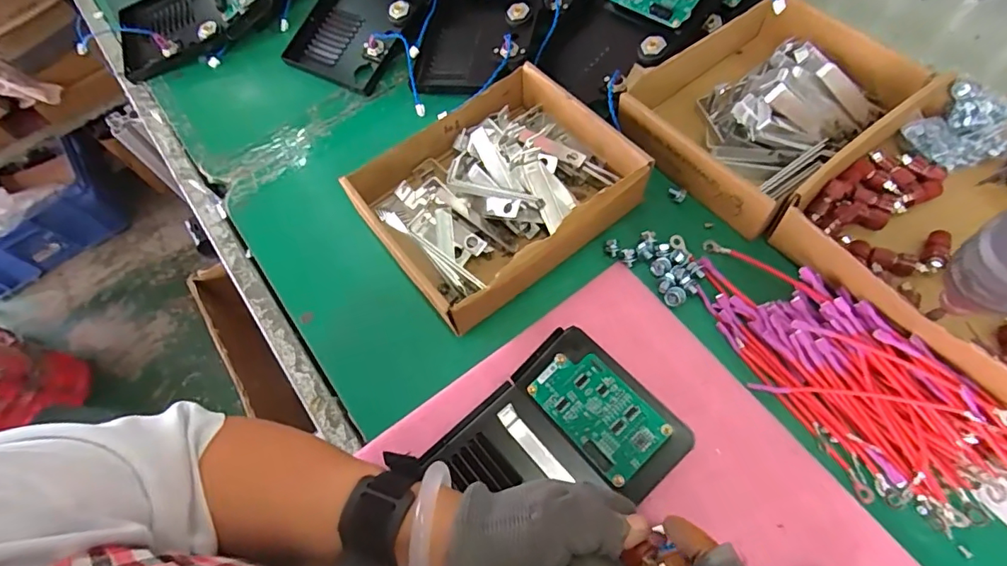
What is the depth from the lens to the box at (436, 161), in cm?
46.3
